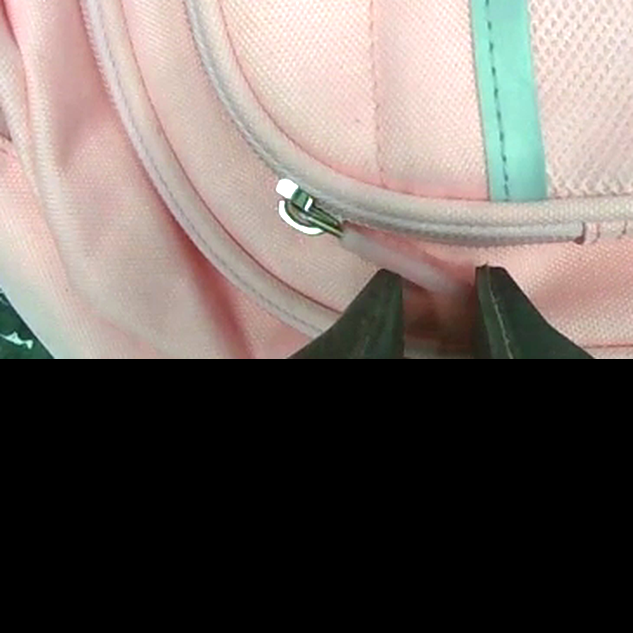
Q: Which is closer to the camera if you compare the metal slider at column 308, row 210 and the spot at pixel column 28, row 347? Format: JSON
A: {"answer": "metal slider at column 308, row 210"}
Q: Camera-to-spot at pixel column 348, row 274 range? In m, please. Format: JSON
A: {"answer_m": 0.142}
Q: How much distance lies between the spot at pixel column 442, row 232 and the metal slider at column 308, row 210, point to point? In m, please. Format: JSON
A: {"answer_m": 0.026}
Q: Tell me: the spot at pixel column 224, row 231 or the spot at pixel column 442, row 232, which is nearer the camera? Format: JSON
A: {"answer": "spot at pixel column 442, row 232"}
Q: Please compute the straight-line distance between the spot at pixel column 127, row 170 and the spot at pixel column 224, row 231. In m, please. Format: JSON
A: {"answer_m": 0.025}
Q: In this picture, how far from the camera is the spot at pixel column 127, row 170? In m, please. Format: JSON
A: {"answer_m": 0.157}
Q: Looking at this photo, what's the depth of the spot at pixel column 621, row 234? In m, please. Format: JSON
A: {"answer_m": 0.121}
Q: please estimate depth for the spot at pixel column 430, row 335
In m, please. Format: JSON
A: {"answer_m": 0.140}
